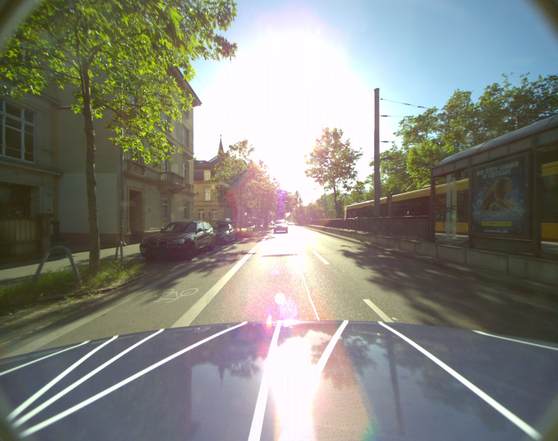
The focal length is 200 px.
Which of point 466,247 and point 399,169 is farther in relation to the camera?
point 399,169

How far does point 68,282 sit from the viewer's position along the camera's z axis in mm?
4616

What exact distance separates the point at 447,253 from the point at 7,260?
599 inches

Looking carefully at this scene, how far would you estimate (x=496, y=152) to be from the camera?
472cm

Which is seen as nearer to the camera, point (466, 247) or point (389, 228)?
point (466, 247)

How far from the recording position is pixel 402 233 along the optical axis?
8.47 metres

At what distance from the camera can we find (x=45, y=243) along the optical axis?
810cm

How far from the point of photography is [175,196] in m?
17.9

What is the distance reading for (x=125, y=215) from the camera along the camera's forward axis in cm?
1220

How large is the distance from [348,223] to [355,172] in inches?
227

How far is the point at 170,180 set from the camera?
50.5ft

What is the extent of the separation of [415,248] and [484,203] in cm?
284

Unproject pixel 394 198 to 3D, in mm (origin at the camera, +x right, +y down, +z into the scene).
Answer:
(9073, -1936, 15485)

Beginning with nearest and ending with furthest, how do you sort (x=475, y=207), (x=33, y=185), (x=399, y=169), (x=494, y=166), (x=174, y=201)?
(x=494, y=166) < (x=475, y=207) < (x=33, y=185) < (x=174, y=201) < (x=399, y=169)

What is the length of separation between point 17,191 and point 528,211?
72.4ft

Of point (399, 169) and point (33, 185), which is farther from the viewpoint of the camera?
point (399, 169)

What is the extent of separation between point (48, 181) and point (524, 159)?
19633 mm

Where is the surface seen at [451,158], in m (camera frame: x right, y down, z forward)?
(5.55, -2.09, 6.35)

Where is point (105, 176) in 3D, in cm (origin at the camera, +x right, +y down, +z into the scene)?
(-1026, -275, 1153)

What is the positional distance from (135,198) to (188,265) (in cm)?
918

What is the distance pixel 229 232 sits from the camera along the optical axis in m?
14.6

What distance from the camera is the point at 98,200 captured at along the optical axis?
11.5m

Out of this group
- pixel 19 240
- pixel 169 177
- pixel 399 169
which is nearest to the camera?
pixel 19 240
